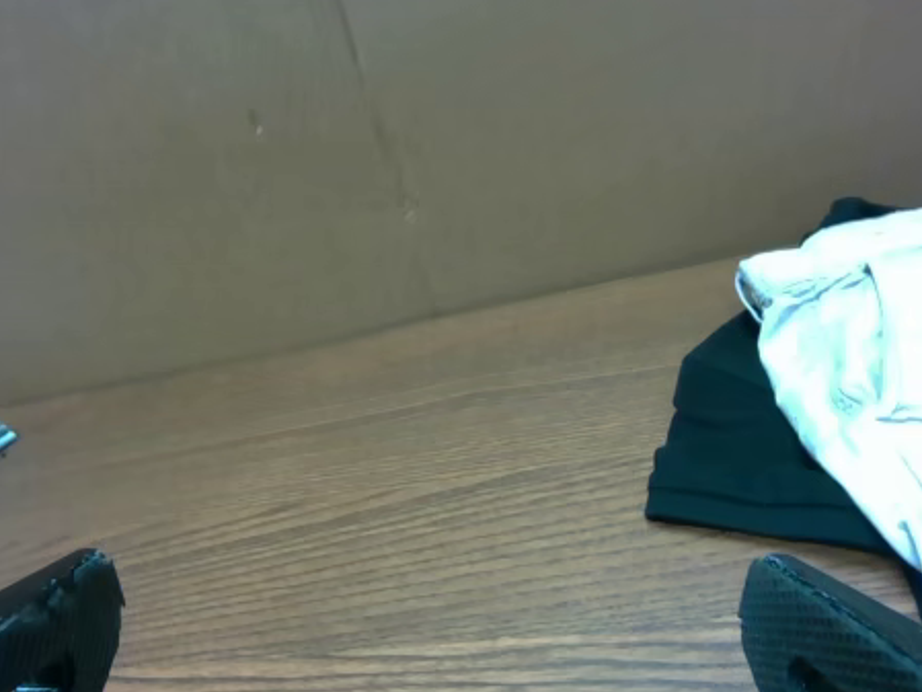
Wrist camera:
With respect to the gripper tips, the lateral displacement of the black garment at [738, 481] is 6.1 inches to the right.
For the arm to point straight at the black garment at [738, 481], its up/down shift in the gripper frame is 5.2 inches down.
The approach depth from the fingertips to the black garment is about 8.2 inches.
